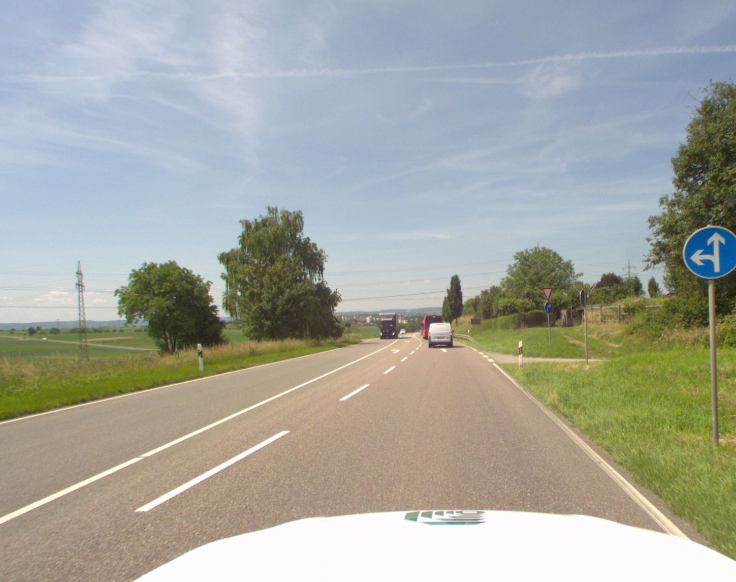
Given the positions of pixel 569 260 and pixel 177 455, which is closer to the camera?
pixel 177 455

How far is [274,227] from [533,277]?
126 feet

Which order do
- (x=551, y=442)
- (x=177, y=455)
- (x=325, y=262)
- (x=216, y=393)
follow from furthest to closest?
(x=325, y=262), (x=216, y=393), (x=177, y=455), (x=551, y=442)

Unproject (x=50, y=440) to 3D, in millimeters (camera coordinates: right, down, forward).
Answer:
(-4648, 2226, 7979)

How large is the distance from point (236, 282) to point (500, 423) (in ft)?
154

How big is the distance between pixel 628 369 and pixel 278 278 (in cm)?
3629

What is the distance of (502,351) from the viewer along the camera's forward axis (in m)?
28.3

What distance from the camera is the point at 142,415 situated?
9960mm

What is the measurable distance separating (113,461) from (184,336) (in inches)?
2800

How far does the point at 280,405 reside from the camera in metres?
10.4

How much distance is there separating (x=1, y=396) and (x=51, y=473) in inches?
332

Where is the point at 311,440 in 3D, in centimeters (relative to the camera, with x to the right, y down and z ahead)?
(-74, 205, 686)

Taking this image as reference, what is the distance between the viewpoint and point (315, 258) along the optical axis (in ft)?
181

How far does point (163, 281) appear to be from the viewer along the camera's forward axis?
6671 cm

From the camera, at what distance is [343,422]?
8065 millimetres

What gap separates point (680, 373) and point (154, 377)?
578 inches

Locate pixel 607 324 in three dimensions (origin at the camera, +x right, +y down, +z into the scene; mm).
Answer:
(15962, 2131, 30807)

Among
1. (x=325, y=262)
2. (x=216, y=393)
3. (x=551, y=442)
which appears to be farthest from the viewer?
(x=325, y=262)

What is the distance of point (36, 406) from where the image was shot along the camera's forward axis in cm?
1087

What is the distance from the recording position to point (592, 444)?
5.84m

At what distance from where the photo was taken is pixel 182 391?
45.5ft

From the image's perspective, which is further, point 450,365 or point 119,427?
point 450,365
